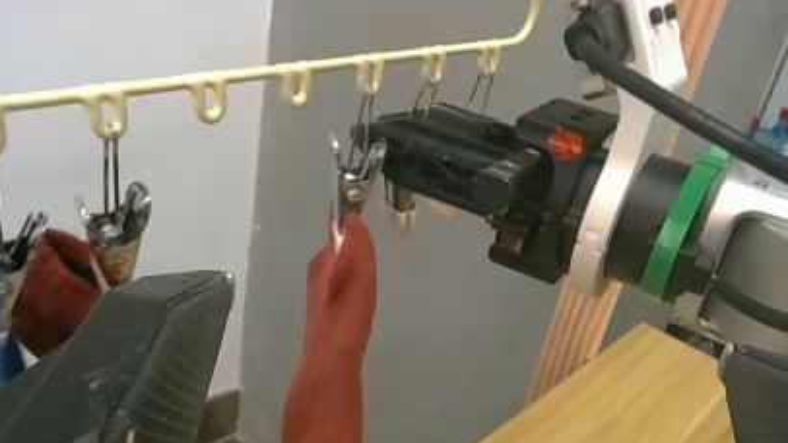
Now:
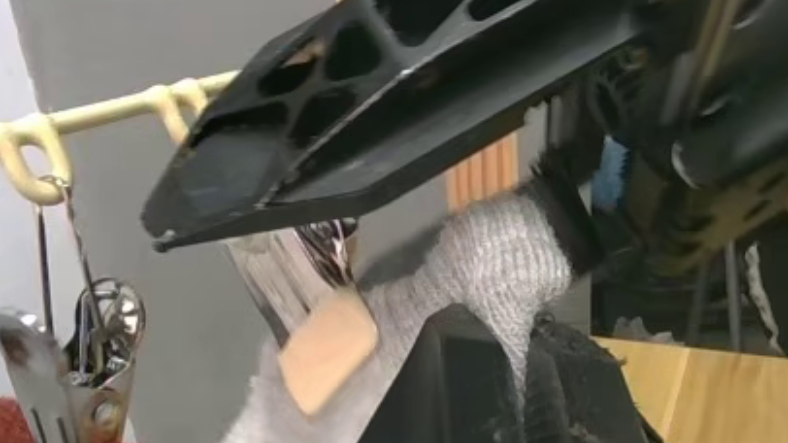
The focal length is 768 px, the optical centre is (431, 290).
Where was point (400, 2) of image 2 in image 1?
moved
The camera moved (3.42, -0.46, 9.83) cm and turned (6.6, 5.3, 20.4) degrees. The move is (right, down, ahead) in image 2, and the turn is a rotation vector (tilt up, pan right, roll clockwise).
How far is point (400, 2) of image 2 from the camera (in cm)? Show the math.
Match in image 1: it moved, so can't triangulate
Depth by eye ≈ 10.3 cm
